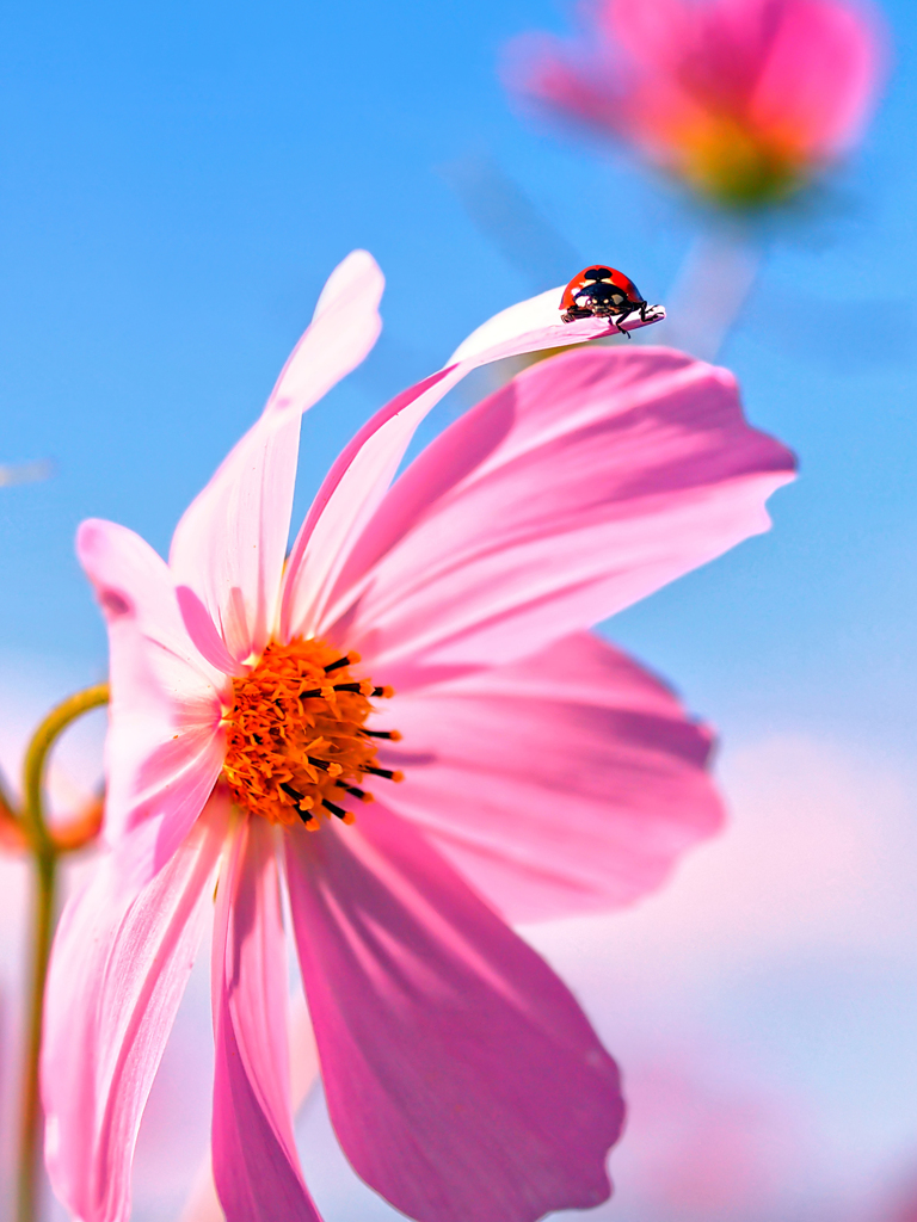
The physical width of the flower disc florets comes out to 0.5 inches.
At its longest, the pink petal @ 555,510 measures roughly 1.4 inches.
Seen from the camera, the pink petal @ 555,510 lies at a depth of 5.8 inches.
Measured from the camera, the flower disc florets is 6.0 inches away.
